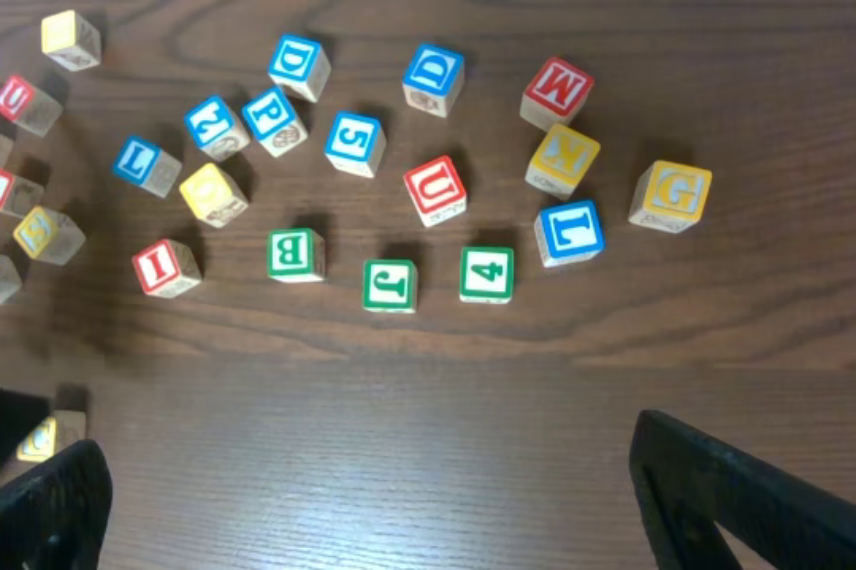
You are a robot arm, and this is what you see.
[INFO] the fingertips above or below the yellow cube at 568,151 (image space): Below
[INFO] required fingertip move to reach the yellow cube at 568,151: Right 124 mm, up 17 mm and forward 234 mm
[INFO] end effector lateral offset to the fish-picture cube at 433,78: Right 49 mm
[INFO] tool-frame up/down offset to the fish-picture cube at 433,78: Up 54 mm
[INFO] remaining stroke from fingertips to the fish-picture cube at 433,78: 276 mm
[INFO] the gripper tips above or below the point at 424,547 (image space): Above
